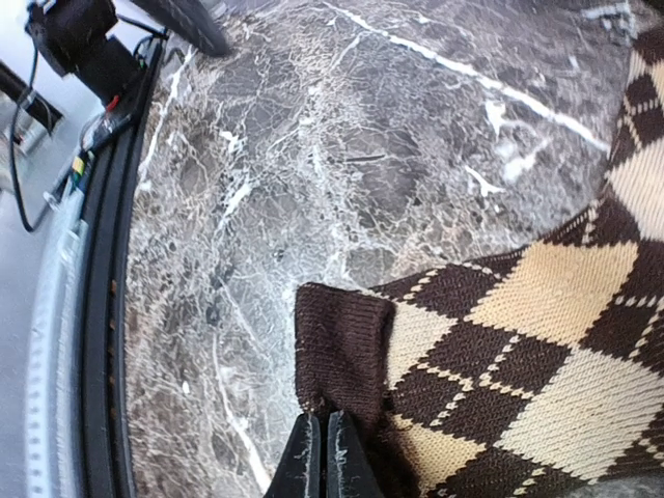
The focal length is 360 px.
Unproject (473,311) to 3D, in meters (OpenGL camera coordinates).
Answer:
(0.044, -0.018, -0.095)

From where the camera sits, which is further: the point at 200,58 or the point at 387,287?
the point at 200,58

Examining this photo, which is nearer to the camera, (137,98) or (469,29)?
(469,29)

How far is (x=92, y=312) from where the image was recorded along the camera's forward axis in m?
0.18

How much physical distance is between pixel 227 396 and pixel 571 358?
115 mm

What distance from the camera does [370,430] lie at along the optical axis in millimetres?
92

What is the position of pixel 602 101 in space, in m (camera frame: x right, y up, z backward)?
(0.116, 0.062, -0.107)

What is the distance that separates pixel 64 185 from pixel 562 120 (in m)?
0.42

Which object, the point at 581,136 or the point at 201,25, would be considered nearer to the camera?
the point at 201,25

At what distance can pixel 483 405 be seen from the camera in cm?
8.3

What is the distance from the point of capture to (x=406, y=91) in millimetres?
154

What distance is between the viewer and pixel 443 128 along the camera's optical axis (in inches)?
5.30

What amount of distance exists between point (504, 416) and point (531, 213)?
0.07 meters

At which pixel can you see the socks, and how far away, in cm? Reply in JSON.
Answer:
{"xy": [498, 332], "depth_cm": 9.0}

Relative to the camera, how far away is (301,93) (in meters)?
0.19

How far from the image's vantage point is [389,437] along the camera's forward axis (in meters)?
0.09

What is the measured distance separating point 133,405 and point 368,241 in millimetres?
129

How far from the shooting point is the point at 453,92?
5.54 inches
